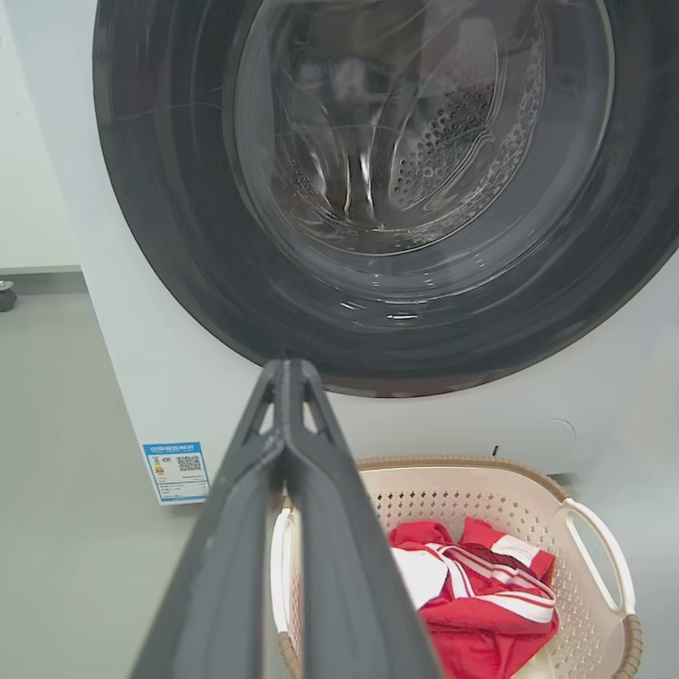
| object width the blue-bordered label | 2.9 inches |
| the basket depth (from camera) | 20.6 inches |
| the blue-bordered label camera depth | 23.0 inches |
